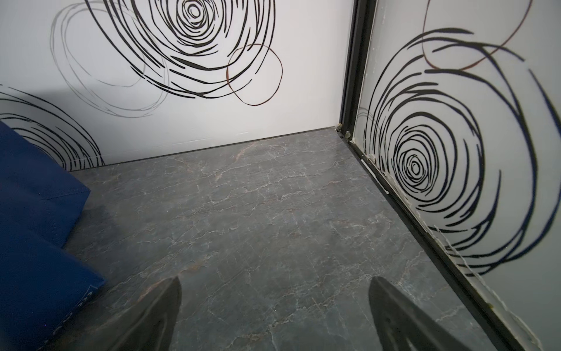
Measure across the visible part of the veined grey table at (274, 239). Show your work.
Actual span ≈ 50.2 cm
Edge pixels: (69, 239), (415, 239)
Apparent span = 415 - 69 = 346 px
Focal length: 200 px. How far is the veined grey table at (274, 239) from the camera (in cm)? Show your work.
Distance from the camera = focal length × actual span / apparent span = 200 × 50.2 / 346 = 29.0 cm
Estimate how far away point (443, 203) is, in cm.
27.5
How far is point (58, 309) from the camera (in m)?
0.20
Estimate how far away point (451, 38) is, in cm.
23.3
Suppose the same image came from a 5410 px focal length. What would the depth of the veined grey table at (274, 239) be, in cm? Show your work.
Distance from the camera = focal length × actual span / apparent span = 5410 × 50.2 / 346 = 784.9 cm
